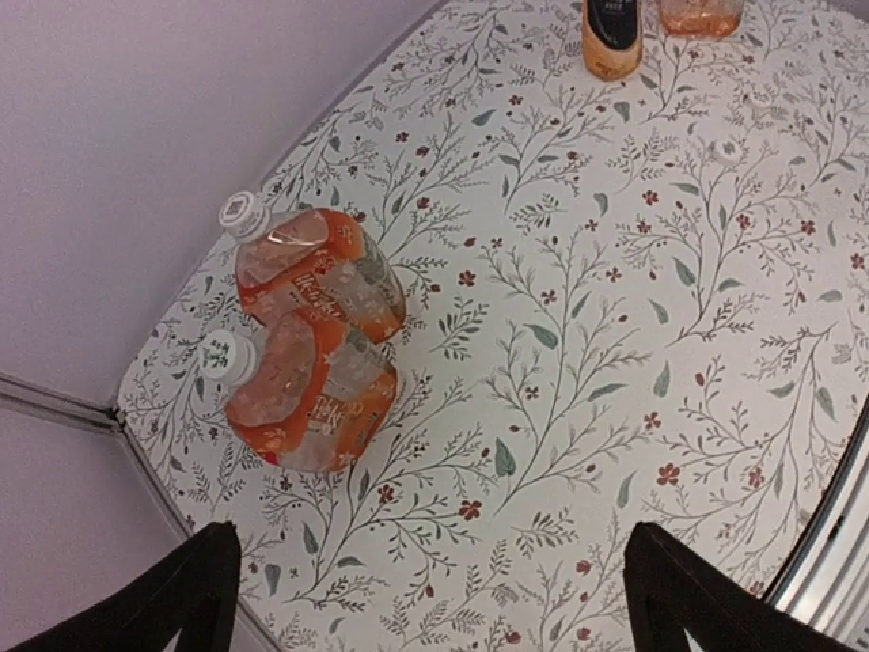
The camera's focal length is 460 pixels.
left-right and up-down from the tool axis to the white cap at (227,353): left by 4.4 in / down by 1.3 in
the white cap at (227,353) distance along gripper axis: 5.7 in
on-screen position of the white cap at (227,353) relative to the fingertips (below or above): above
